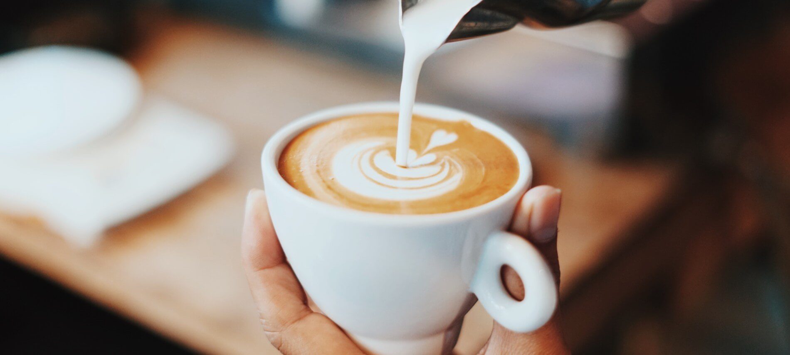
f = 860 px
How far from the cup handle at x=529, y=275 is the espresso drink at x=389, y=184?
62 millimeters
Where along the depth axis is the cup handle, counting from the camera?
260 millimeters
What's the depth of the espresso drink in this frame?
296 millimeters
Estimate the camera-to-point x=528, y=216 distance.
276 millimeters
